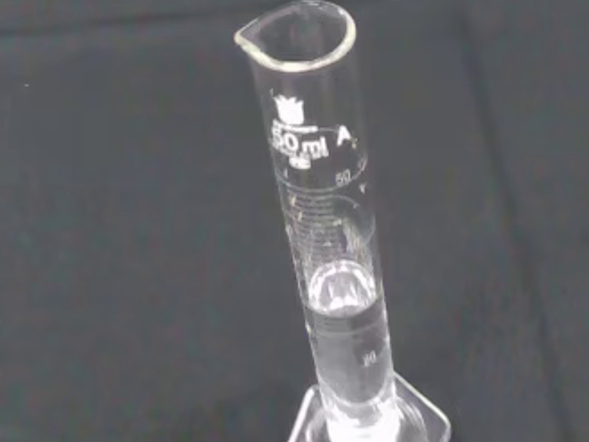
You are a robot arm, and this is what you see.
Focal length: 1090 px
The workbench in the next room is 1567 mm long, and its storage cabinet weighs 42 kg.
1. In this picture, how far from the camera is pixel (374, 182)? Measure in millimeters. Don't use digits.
five hundred ten millimetres
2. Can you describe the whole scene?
A clear graduated cylinder with a pouring lip, white markings and a flat clear base stands on a plain dark surface. It is partly filled with clear liquid, and the upper part is empty. Nothing else stands around it.
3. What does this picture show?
It shows a clear 50 ml measuring cylinder with some clear liquid in it, against a dark surface.
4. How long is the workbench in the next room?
The workbench is 1567 mm long.
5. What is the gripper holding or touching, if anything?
No gripper is visible in the photo, so nothing can be seen being held or touched by one.
